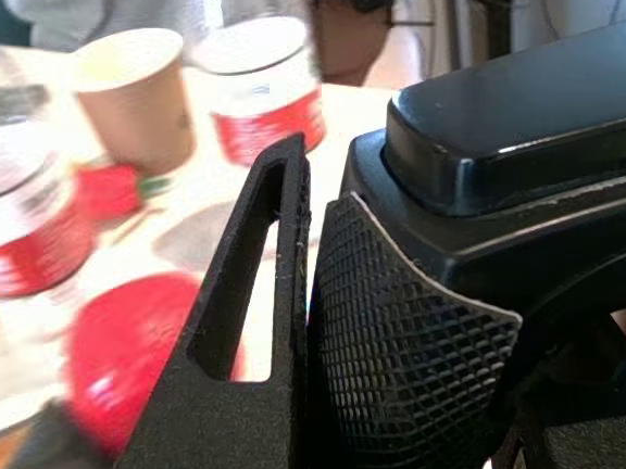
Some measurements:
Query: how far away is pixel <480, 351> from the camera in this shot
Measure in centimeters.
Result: Roughly 7.2cm.
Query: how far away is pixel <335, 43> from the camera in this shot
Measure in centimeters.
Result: Roughly 114.7cm.
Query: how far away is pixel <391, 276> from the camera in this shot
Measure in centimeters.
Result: Roughly 7.4cm.
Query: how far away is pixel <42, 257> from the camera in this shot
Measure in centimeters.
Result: Roughly 33.3cm.
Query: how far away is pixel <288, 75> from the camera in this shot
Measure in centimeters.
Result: Roughly 36.3cm.
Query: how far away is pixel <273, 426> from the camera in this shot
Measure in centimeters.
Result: Roughly 7.6cm.
